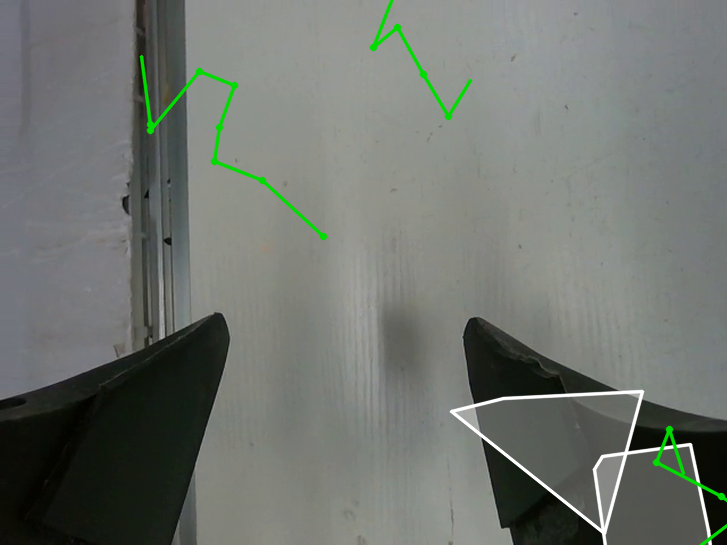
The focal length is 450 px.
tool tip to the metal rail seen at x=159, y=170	21.1 centimeters
